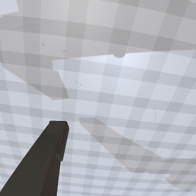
I'm checking: point (1,179) further than 500 mm from the camera?
[A] No [B] Yes
Answer: [A] No
Say the depth of point (110,173).
[A] 91 mm [B] 281 mm [C] 132 mm [D] 193 mm
Answer: [D] 193 mm
Estimate depth: point (94,143).
[A] 256 mm [B] 103 mm [C] 162 mm
Answer: [C] 162 mm
how about point (82,159), is it farther than 300 mm from the camera
[A] Yes [B] No
Answer: [B] No
How far away from the viewer does point (113,25) sit?
[A] 29 mm [B] 44 mm [C] 66 mm [D] 99 mm
Answer: [D] 99 mm
Which of point (45,119) and point (66,21) is at the front, depth-wise?
[A] point (66,21) [B] point (45,119)
Answer: [A] point (66,21)
Estimate the distance that separates point (110,173) and point (66,21).
[A] 133 mm [B] 231 mm
Answer: [A] 133 mm
